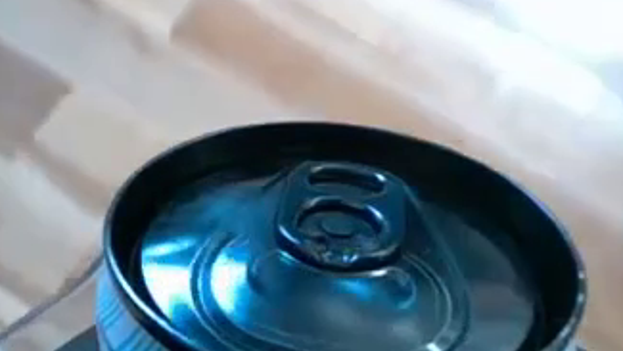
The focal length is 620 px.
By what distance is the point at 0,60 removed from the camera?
0.27 metres

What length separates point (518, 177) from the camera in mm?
284

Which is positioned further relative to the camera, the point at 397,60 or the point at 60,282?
the point at 397,60

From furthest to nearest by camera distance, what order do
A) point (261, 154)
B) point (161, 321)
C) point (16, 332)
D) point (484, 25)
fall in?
point (484, 25), point (16, 332), point (261, 154), point (161, 321)

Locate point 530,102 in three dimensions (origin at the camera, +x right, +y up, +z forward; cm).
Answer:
(9.9, 3.3, 30.0)

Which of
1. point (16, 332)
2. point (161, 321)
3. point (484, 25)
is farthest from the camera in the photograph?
point (484, 25)

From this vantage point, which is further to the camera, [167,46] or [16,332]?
[167,46]

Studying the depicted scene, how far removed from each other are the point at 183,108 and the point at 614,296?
7.85 inches

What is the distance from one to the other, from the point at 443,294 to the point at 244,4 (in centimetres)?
24.5

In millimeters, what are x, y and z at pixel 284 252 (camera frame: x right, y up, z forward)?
(-3, -10, 76)

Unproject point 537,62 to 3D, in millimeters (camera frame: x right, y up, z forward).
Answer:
(105, 52, 310)

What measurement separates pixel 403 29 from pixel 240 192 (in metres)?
0.23

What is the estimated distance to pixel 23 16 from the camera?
0.28 meters

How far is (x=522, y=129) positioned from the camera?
29.4 centimetres

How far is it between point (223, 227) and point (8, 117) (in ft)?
0.70

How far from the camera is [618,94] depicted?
1.016ft

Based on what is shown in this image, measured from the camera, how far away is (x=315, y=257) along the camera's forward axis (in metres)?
0.07

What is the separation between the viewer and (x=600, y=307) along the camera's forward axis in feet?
0.88

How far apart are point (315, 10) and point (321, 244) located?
0.24 m

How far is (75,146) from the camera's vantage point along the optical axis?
0.841ft

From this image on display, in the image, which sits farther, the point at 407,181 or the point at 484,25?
the point at 484,25

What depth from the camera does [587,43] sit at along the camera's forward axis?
0.32 metres
